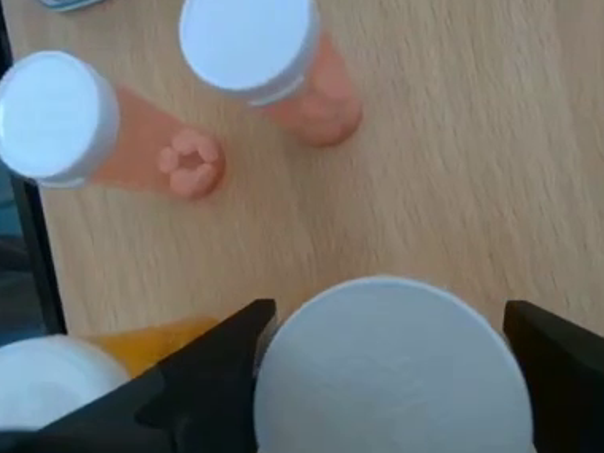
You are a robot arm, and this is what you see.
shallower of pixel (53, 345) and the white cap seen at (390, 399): The white cap seen at (390, 399)
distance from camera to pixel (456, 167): 14.4 cm
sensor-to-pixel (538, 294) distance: 13.6 cm
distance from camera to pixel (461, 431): 7.9 cm
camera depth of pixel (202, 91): 16.9 cm
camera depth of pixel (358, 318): 8.3 cm
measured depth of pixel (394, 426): 8.1 cm
